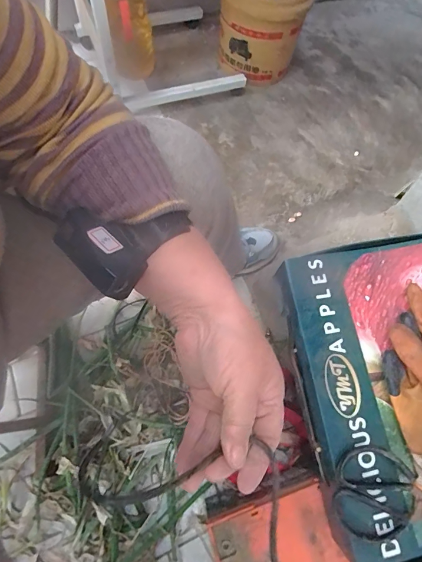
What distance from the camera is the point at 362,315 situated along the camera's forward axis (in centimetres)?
48.5

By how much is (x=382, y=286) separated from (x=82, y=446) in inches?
21.54

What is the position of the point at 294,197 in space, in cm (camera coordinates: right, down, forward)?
(21.3, -21.5, 88.9)

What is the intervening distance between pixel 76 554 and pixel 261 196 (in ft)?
2.594

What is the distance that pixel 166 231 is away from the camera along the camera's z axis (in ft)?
0.881

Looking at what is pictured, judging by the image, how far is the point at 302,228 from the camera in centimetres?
84.3

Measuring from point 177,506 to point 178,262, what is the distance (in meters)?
0.548

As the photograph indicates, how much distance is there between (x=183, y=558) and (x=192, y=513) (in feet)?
0.198

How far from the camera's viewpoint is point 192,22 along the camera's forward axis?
1.040 metres

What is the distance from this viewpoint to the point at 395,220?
25.36 inches

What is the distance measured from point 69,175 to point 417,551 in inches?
20.92

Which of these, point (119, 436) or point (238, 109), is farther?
point (238, 109)

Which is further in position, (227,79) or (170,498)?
(227,79)

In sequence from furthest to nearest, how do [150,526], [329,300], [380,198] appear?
[380,198] > [150,526] > [329,300]

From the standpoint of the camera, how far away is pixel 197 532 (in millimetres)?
625

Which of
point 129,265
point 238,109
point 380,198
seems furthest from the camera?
point 238,109

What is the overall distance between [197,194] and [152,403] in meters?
0.449

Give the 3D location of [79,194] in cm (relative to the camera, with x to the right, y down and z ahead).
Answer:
(-9.9, -6.7, 26.9)

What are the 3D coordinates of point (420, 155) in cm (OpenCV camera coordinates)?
(59.7, -36.0, 97.2)

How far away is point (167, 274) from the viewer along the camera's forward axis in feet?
0.872

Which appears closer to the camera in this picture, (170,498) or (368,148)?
(170,498)

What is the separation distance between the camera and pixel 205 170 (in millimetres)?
364

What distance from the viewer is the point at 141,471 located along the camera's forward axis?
0.661 meters
